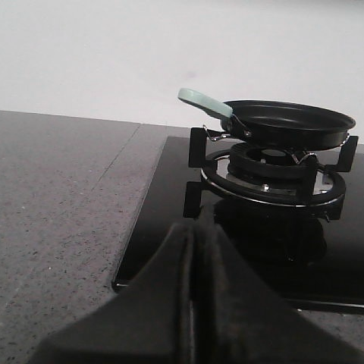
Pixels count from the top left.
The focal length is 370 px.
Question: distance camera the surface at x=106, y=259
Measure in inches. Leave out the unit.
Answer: 11.6

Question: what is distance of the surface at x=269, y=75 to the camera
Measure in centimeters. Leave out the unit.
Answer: 68.3

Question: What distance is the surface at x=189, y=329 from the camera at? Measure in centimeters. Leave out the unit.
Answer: 7.8

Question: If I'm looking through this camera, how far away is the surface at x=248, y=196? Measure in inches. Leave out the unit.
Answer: 15.8

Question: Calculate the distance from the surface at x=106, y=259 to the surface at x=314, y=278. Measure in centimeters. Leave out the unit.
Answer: 15.9

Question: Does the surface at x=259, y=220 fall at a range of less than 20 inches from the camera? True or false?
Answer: true

